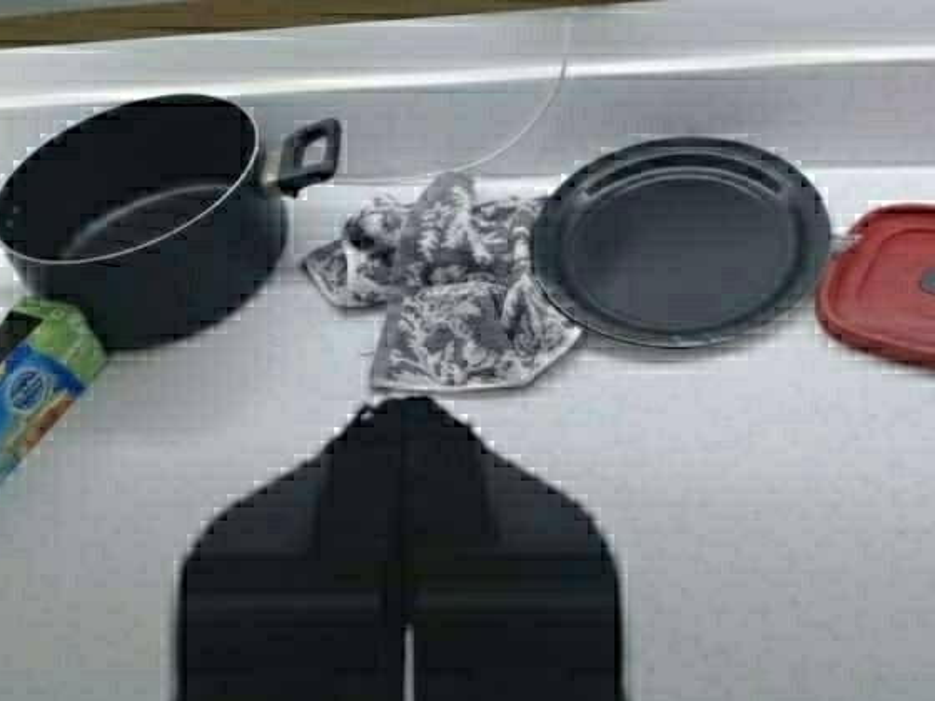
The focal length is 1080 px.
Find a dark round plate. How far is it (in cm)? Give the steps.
Pixel: (677, 242)
Opposite edges: (533, 242), (828, 242)
Size in pixels = 828 − 533 = 295 px
Physical size ≈ 21.7 cm
Distance = focal length × physical size ÷ size in pixels = 1080 × 21.7 ÷ 295 = 79.4 cm
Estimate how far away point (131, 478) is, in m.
0.77
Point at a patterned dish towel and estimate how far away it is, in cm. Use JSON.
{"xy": [473, 324], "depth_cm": 78.2}
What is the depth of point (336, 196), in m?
0.96
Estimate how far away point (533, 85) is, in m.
0.86
